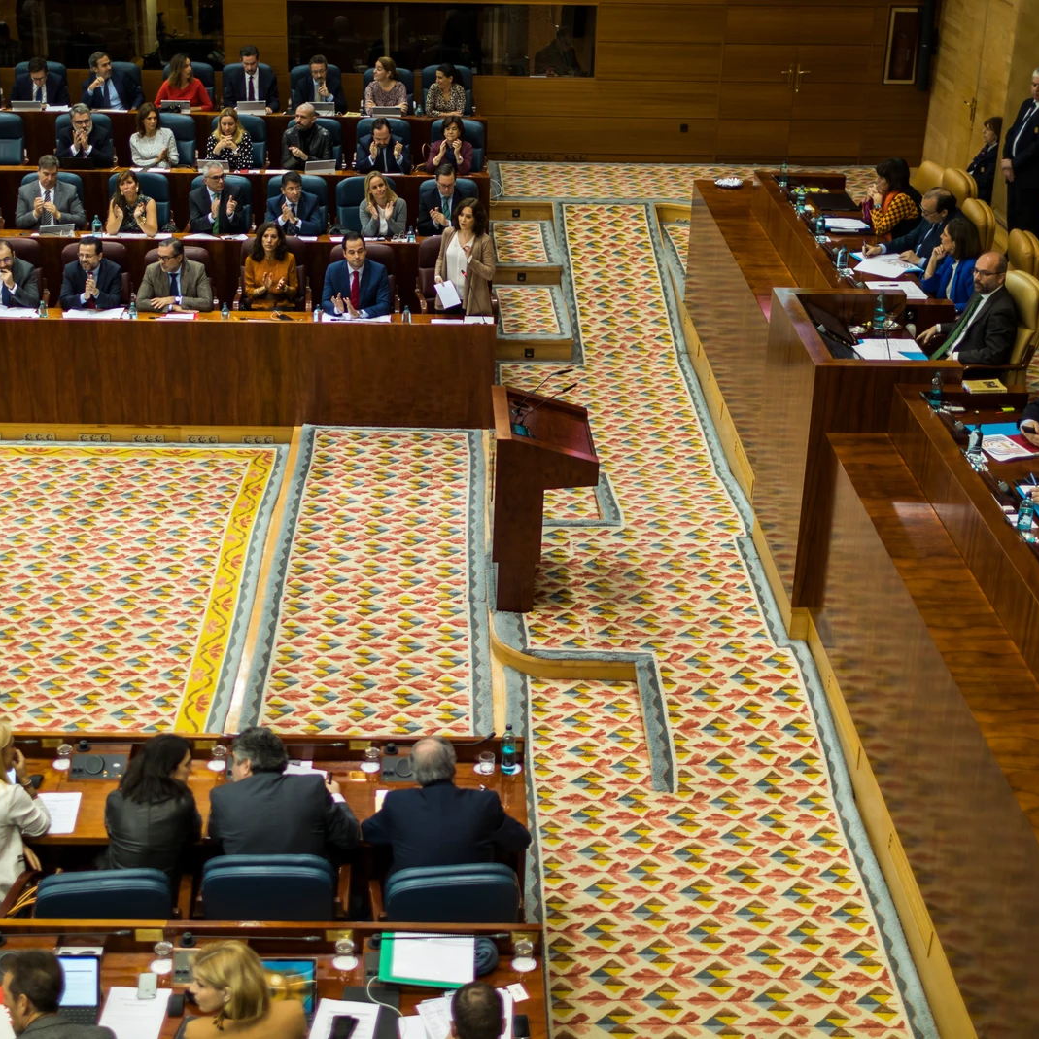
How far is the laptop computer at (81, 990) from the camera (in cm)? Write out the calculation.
Endpoints: (79, 955), (80, 1024)
Actual size ~ 20.9 cm
Size in pixels = sqrt((80 - 79)**2 + (1024 - 955)**2) = 69 px
Focal length ~ 1600 px
Distance = focal length * actual size / size in pixels = 1600 * 20.9 / 69 = 484.6 cm
